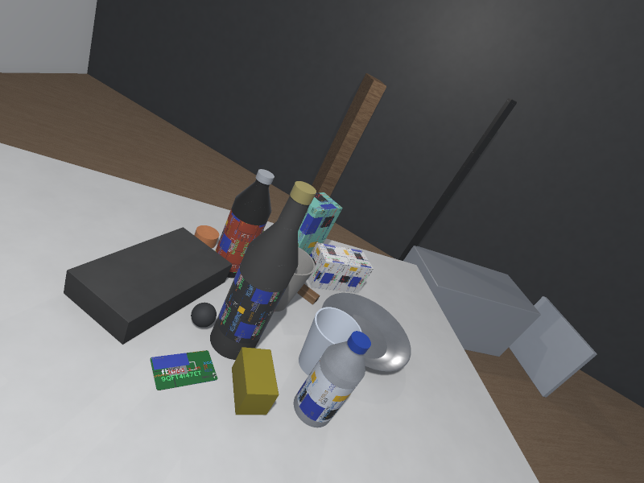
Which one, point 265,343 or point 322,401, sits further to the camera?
point 265,343

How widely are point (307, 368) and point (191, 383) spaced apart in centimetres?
18.8

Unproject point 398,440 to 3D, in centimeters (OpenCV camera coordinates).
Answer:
(12.2, 32.0, 62.9)

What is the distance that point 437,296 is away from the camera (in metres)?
2.29

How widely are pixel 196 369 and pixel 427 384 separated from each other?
44.8 centimetres

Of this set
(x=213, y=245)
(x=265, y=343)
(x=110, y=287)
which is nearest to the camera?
(x=110, y=287)

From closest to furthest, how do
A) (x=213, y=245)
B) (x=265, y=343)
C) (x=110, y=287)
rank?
(x=110, y=287) → (x=265, y=343) → (x=213, y=245)

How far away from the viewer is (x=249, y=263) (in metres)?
0.54

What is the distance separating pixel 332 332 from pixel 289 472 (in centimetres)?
23.3

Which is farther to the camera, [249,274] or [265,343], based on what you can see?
[265,343]

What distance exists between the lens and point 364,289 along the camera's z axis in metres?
0.94

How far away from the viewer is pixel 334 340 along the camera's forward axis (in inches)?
27.11

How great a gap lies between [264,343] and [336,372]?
186mm

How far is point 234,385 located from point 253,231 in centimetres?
27.1

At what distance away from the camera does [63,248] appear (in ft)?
2.12

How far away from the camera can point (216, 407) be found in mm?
540

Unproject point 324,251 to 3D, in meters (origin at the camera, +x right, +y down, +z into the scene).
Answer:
(0.004, 0.022, 0.847)

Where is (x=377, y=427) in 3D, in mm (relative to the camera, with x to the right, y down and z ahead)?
(89, 300, 632)

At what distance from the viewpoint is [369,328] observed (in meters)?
0.82

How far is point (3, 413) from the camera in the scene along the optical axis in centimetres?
42.8

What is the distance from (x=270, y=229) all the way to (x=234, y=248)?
22.2 cm

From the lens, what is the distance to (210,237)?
0.80 metres

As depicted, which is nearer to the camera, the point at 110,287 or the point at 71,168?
the point at 110,287
